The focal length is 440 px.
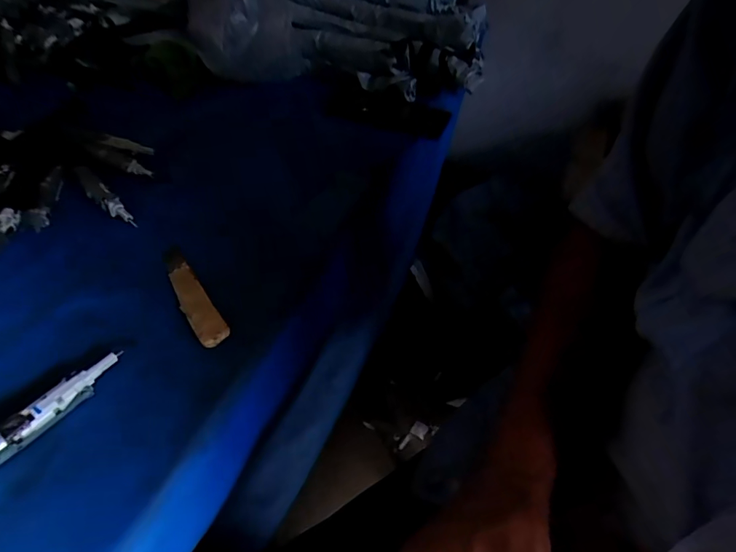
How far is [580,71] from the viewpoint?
0.91 metres

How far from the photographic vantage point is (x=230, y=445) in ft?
1.05

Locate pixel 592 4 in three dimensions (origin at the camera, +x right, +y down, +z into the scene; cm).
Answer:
(41.4, -50.1, 82.2)

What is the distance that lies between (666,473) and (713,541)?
0.04 m

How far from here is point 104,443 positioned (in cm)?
27.7

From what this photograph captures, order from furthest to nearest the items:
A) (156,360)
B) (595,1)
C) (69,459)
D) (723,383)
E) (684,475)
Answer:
1. (595,1)
2. (156,360)
3. (69,459)
4. (684,475)
5. (723,383)

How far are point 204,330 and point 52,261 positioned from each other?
0.551 ft

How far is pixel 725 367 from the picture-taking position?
0.21m

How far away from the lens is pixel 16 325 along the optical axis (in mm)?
335

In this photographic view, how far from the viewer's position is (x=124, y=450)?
0.28m

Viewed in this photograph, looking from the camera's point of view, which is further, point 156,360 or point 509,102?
point 509,102

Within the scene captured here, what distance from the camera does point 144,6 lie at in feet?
2.34

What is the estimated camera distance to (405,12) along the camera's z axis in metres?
0.60

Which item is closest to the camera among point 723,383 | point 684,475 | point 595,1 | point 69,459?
point 723,383

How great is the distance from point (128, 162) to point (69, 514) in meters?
0.34

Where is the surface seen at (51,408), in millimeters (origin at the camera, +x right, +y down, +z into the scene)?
(-197, 82, 273)

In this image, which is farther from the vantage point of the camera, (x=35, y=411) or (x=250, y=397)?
(x=250, y=397)

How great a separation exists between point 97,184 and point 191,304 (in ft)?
0.62

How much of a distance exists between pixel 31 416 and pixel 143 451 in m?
0.07

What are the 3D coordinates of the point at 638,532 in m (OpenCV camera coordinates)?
(0.159, 0.151, 0.263)

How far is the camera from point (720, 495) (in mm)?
220

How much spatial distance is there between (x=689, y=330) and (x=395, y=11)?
550 millimetres

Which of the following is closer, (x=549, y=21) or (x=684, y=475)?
(x=684, y=475)
